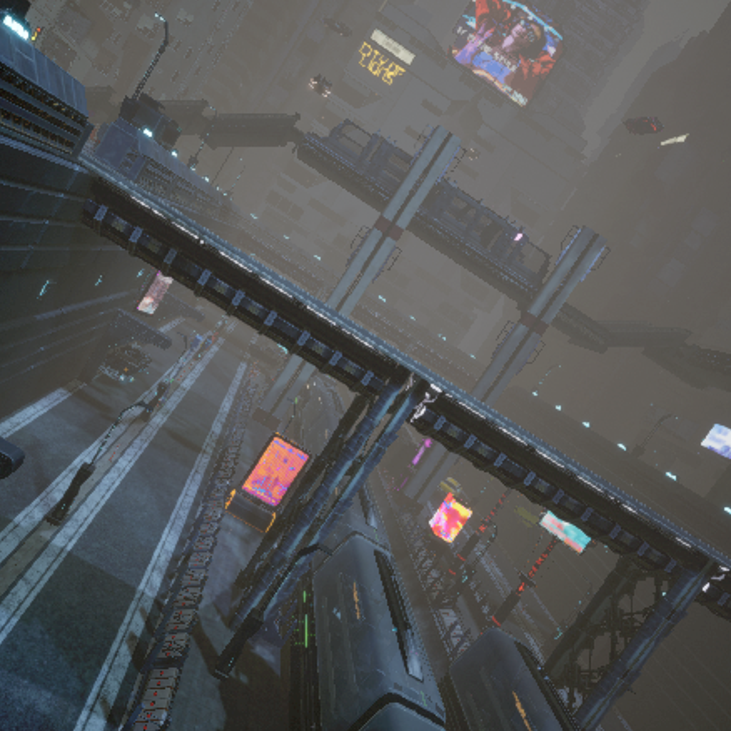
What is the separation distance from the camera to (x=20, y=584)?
642 inches

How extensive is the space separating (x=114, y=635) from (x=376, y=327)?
5585 cm

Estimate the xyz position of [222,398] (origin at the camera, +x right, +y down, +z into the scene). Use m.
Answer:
(-11.88, 2.55, 43.21)

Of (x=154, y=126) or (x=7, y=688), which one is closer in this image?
(x=7, y=688)

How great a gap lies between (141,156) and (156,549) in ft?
53.7

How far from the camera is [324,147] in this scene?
4023cm

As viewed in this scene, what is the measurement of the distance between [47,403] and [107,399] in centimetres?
451

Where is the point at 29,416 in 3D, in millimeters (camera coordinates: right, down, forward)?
(-15995, 2382, 24054)

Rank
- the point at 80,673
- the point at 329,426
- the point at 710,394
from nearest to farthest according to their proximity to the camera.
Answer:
the point at 80,673 → the point at 329,426 → the point at 710,394

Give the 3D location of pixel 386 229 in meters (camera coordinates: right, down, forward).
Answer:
(1.45, -10.68, 41.05)

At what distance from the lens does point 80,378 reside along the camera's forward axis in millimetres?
30149

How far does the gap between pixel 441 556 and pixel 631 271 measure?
60356mm

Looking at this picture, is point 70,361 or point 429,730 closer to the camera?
point 429,730

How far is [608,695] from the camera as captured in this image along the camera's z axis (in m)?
23.5

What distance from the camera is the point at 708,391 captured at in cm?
6467

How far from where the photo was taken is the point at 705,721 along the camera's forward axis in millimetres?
32941

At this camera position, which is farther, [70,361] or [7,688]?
[70,361]

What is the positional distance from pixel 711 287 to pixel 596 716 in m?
68.9

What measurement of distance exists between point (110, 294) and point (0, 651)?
718 inches

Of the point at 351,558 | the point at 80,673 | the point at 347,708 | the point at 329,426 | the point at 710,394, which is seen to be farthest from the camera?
the point at 710,394

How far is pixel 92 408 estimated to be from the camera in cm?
2849

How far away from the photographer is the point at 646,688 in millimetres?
36757

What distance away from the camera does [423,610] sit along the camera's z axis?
33319mm
